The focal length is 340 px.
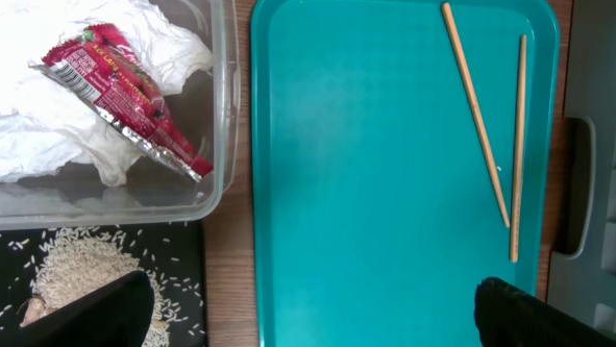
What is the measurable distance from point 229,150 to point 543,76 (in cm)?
32.1

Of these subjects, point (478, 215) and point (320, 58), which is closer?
point (320, 58)

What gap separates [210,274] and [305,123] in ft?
0.553

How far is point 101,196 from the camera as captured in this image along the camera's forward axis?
0.853 feet

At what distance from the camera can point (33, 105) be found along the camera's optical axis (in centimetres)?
25.3

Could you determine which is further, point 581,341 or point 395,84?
point 395,84

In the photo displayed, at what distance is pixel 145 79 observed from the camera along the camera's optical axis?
256 millimetres

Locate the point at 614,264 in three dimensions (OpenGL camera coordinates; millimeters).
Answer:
(300, -89, -322)

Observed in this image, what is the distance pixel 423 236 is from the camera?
1.147 feet

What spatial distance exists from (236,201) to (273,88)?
109mm

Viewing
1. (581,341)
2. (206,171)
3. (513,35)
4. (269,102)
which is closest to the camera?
(581,341)

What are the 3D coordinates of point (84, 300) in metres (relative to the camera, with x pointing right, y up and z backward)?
(-0.049, -0.028, -0.075)

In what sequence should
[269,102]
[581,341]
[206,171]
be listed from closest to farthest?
[581,341]
[206,171]
[269,102]

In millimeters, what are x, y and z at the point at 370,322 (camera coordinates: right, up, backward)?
(66, -157, -355)

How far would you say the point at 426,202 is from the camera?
0.344m

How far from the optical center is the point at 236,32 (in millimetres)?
288

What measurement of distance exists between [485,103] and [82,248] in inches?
15.79

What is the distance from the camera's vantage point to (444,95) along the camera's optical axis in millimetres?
330

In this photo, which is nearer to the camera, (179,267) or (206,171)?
(206,171)

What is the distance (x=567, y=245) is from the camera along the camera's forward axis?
36.7 centimetres

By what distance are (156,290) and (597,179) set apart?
0.439m

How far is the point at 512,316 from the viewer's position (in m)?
0.078

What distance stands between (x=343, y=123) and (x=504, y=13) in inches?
7.78
